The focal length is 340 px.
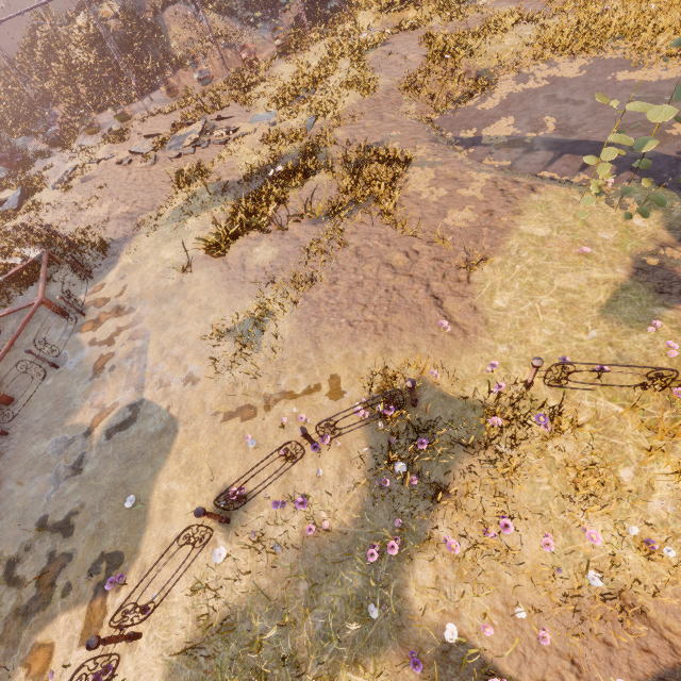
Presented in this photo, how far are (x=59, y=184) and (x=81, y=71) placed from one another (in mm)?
15313

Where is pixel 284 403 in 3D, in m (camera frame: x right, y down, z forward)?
(-1.18, 1.34, 7.19)

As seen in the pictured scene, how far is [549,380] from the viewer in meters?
5.73

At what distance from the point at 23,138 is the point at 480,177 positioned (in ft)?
117

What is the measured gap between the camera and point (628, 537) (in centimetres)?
443

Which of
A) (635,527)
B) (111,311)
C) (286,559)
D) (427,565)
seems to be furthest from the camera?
(111,311)

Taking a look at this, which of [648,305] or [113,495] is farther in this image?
[113,495]

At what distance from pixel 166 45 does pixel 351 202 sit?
2868cm

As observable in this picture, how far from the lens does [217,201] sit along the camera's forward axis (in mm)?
12914

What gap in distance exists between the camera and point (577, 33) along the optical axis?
13.7 metres

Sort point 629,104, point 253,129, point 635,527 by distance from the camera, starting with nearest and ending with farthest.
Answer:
point 635,527 → point 629,104 → point 253,129

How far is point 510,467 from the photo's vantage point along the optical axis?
510 cm

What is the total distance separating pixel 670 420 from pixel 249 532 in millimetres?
6675

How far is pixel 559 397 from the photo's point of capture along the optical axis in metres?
5.77

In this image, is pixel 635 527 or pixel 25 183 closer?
pixel 635 527

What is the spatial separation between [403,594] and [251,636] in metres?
2.37

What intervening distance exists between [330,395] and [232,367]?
255cm

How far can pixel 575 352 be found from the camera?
6.14 meters

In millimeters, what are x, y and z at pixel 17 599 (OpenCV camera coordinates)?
(-5939, 4765, 6262)

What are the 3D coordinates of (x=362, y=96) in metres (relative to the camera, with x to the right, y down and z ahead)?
(0.94, -10.50, 14.64)

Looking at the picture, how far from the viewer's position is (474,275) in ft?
25.7

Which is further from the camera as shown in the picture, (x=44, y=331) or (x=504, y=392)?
(x=44, y=331)

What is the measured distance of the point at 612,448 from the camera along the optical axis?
16.5 feet
